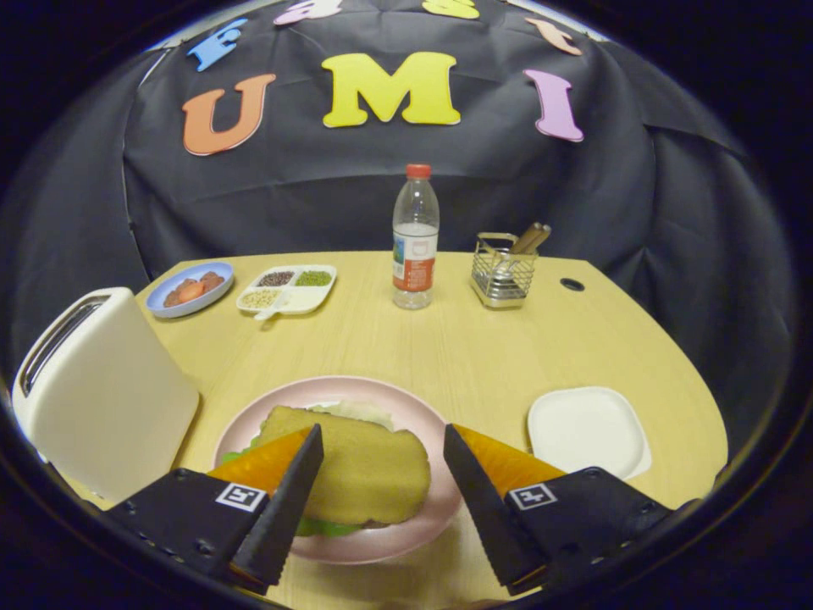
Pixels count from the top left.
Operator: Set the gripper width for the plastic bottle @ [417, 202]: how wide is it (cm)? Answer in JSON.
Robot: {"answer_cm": 5.8}
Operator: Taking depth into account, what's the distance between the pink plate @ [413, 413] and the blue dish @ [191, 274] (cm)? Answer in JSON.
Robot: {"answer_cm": 58.9}
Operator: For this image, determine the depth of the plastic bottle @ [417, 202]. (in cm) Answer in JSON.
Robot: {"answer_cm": 32.4}
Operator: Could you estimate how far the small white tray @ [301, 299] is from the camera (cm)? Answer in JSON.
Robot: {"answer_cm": 41.7}
